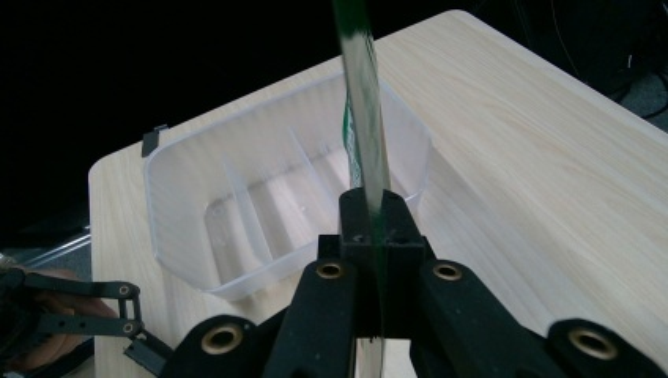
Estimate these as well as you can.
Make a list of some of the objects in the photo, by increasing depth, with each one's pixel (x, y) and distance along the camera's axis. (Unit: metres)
- clear plastic bin: [240, 203]; 0.367 m
- black clip: [152, 139]; 0.466 m

